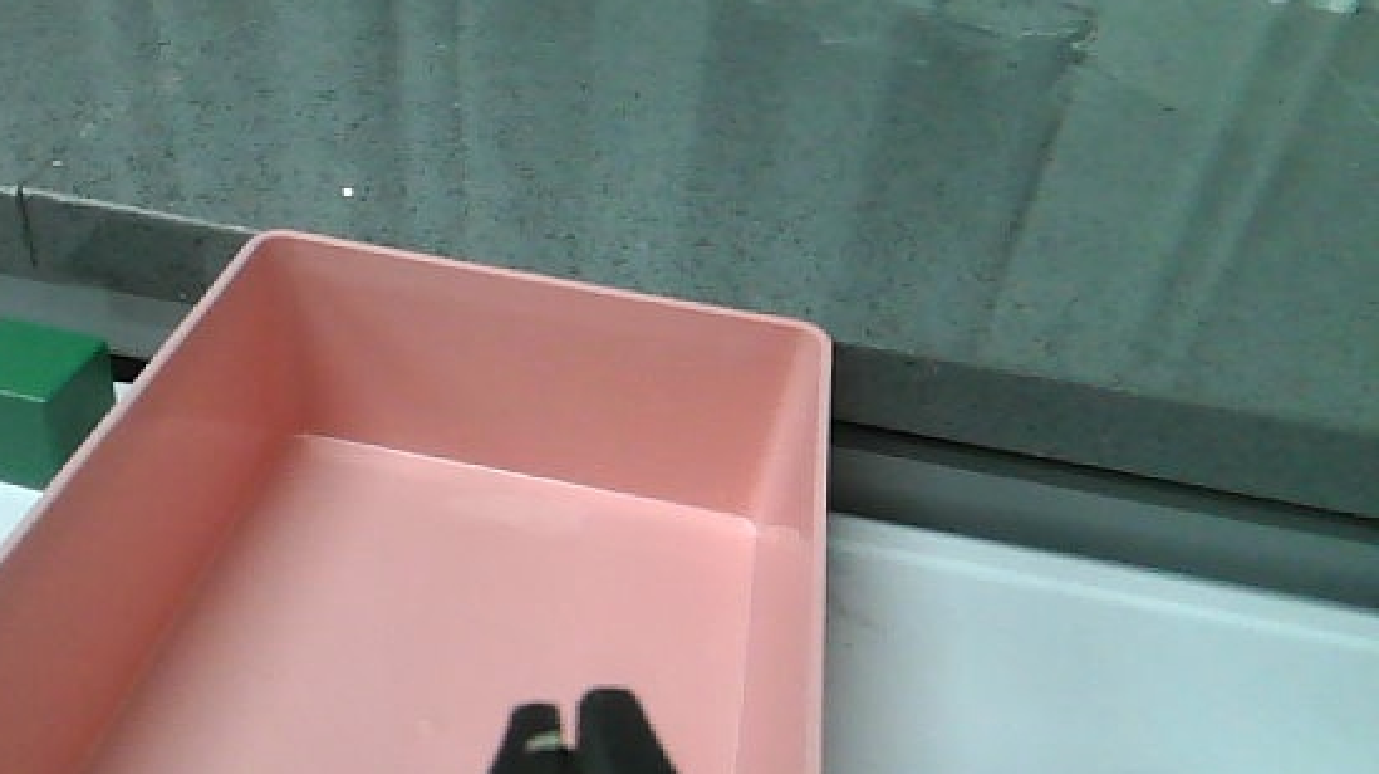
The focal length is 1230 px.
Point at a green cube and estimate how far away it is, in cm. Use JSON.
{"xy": [26, 393], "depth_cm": 49.9}
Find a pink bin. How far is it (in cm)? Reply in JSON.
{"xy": [405, 496], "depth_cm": 53.8}
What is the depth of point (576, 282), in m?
0.502
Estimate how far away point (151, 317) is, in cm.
56.1
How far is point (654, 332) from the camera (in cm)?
50.4
